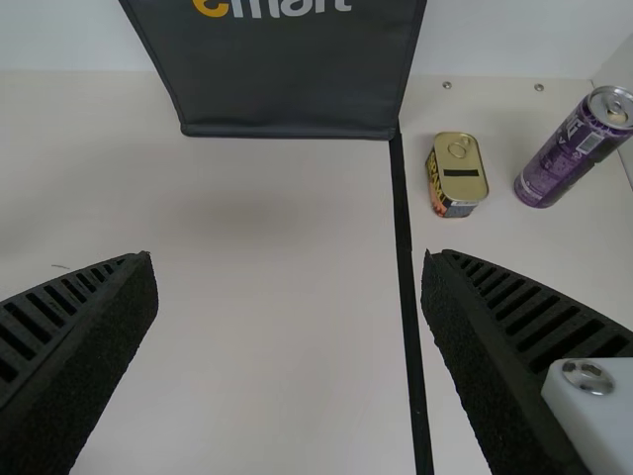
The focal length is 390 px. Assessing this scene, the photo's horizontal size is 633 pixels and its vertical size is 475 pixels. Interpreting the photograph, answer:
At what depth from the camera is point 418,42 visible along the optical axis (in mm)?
544

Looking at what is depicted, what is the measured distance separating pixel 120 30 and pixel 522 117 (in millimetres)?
585

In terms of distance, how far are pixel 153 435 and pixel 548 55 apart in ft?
2.309

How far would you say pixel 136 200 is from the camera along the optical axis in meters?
0.496

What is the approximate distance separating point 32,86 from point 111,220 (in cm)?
28.1

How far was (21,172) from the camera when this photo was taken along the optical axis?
511mm

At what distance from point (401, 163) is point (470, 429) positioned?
0.327m

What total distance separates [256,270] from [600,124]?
15.09 inches

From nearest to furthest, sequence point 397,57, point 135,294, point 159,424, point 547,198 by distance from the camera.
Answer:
1. point 135,294
2. point 159,424
3. point 397,57
4. point 547,198

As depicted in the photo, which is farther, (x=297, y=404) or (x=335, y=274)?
(x=335, y=274)

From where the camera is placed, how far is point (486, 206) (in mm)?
500

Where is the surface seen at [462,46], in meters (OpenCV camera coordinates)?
(0.206, -0.272, 0.548)

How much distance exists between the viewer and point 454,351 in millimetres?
91

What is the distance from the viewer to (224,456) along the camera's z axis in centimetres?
37.7

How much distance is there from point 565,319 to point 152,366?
420mm

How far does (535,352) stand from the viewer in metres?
0.073

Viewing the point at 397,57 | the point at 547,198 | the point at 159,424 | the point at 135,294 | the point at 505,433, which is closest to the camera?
the point at 505,433

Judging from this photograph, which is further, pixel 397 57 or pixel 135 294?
pixel 397 57

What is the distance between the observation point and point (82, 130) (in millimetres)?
543

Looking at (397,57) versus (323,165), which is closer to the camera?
(397,57)

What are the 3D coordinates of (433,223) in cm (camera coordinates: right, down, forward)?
(14.6, -1.8, 48.8)

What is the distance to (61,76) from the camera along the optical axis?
1.919ft

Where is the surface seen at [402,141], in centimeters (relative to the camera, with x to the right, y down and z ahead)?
(11.8, -13.4, 54.1)
